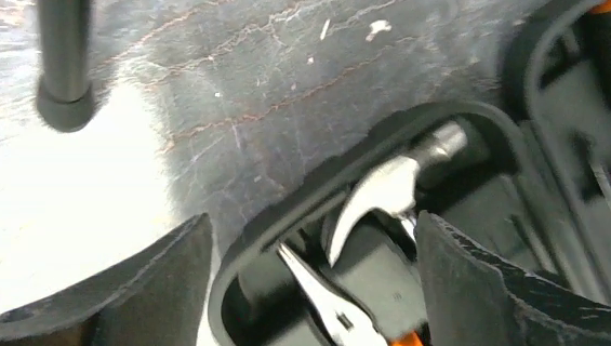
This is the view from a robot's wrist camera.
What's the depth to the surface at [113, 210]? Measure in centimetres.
19.1 cm.
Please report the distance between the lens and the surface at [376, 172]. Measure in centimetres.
17.5 cm.
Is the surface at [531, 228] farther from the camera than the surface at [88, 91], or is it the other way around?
The surface at [531, 228].
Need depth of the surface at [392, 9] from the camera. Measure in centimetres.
18.9 cm.
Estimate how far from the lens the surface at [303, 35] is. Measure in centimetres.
18.5 cm.
